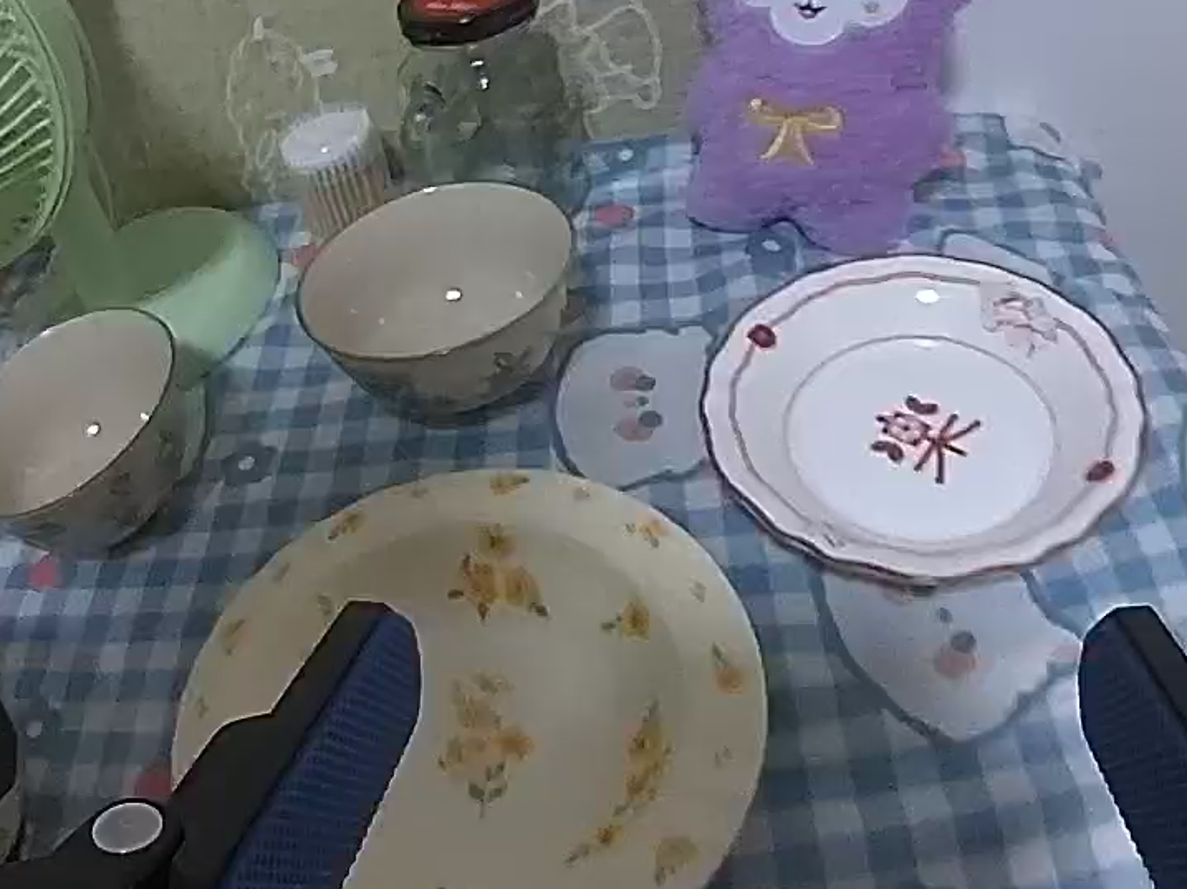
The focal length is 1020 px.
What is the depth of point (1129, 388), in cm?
39.3
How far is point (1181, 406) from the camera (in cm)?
41.6
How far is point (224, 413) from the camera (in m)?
0.46
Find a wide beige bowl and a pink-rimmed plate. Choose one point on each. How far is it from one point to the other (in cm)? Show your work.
Wide beige bowl: at (437, 298), depth ≈ 45.9 cm
Pink-rimmed plate: at (916, 418), depth ≈ 42.5 cm
Gap in the image plane ≈ 22.1 cm
Depth gap = 45.9 - 42.5 = 3.4 cm
Straight-line distance = sqrt(gap in the image plane^2 + depth gap^2) = sqrt(22.1^2 + 3.4^2) = 22.4 cm
